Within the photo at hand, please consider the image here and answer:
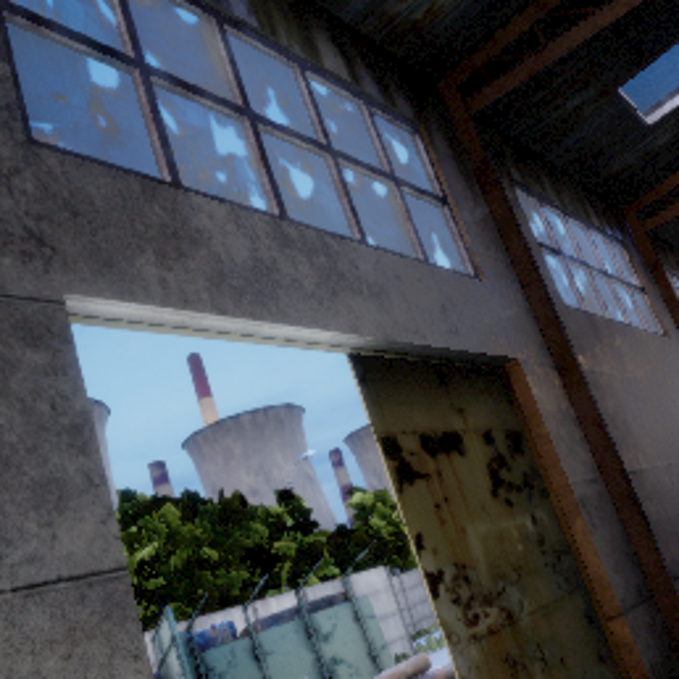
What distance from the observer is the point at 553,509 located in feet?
27.4

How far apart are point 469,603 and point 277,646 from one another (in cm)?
1642

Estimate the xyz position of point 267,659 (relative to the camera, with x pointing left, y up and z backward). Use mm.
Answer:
(1715, -7958, -21265)

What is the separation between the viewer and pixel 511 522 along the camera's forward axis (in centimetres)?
749

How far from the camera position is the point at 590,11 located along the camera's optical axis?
9.71 metres

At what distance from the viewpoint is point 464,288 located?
27.8ft

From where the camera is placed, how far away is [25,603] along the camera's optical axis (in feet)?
11.2

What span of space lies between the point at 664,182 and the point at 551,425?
1016 centimetres

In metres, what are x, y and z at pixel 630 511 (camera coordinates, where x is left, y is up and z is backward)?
(-3.19, -1.87, -9.01)

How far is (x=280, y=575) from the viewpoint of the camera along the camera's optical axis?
34651 mm

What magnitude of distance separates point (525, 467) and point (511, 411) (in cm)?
63

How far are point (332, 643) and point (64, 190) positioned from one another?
19.5 m

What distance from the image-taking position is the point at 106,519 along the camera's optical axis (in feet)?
12.7

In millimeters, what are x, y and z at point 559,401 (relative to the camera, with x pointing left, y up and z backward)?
(-2466, -683, -9203)

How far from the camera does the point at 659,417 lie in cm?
1230

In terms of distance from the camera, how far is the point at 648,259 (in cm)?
1692

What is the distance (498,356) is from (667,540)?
11.9ft
